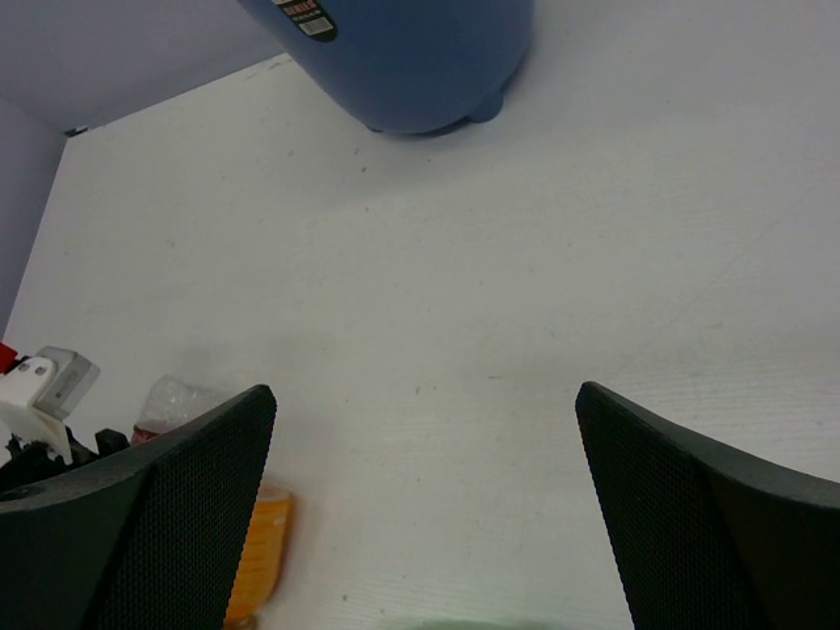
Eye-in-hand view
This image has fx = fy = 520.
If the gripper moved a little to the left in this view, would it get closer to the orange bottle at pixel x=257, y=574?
Yes.
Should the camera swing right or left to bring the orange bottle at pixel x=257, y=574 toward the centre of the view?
Left.
